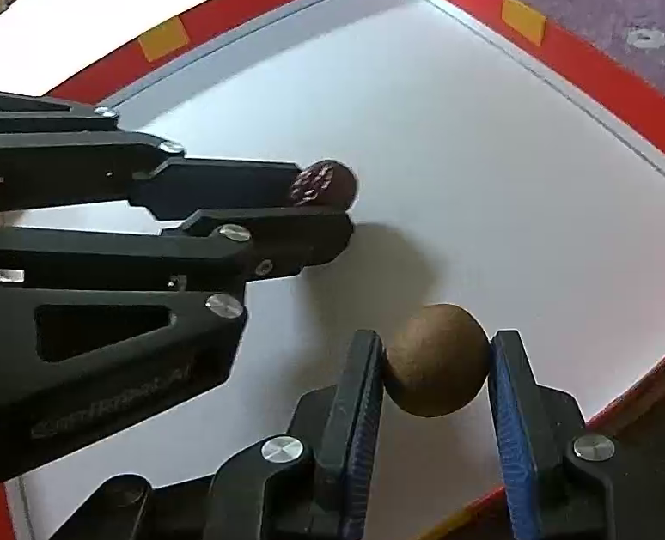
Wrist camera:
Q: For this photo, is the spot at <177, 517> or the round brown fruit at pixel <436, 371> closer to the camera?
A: The spot at <177, 517> is nearer.
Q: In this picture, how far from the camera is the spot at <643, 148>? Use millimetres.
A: Approximately 158 millimetres.
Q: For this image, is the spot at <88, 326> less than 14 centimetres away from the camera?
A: yes
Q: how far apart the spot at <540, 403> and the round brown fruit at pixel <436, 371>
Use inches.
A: They're about 1.0 inches apart.
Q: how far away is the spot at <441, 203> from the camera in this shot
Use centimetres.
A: It's about 17.2 centimetres away.
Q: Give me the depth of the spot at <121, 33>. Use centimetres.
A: Its depth is about 202.1 centimetres.
